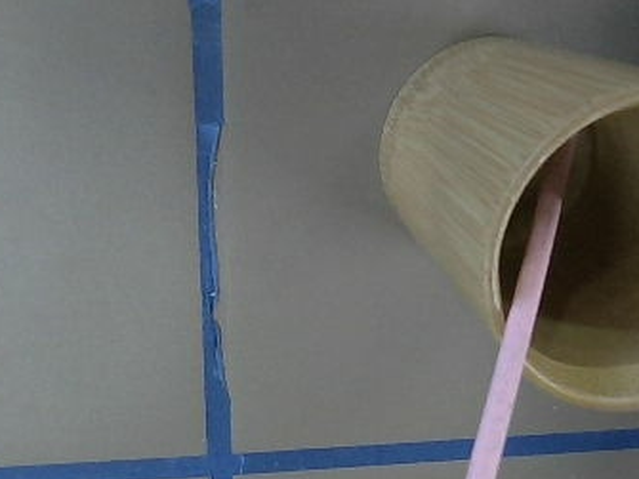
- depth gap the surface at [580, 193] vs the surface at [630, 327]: 69 millimeters
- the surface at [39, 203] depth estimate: 315 millimeters
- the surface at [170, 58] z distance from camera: 307 millimeters
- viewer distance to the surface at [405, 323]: 346 millimeters
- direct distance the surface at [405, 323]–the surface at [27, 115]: 156 millimeters
